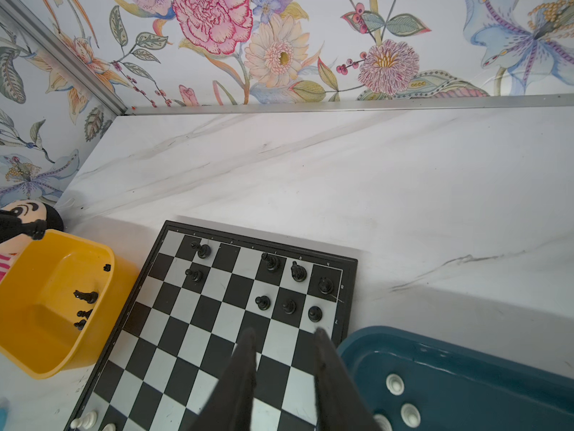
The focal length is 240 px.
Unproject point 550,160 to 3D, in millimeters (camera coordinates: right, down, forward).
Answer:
(315, -62, 294)

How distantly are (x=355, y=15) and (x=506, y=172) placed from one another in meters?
0.285

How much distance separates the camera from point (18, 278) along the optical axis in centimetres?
41.4

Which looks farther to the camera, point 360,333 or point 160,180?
point 160,180

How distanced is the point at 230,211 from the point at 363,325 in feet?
0.824

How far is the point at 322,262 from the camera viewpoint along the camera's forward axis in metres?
0.301

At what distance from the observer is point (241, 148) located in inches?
18.09

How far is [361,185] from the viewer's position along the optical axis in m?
0.353

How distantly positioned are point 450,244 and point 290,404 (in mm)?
241

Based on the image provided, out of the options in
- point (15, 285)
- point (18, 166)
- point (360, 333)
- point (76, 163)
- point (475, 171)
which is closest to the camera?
point (360, 333)

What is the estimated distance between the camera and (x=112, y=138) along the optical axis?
0.617 m

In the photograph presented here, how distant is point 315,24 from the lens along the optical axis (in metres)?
0.368

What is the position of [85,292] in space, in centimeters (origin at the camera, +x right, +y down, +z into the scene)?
(-35.0, 12.5, 41.6)

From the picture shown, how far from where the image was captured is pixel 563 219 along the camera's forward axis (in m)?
0.266

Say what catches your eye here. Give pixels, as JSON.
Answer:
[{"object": "blue tray", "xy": [486, 376]}]

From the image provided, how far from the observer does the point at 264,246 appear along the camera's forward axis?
0.334 m

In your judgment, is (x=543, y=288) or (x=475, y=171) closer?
(x=543, y=288)

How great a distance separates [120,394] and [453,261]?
430 millimetres
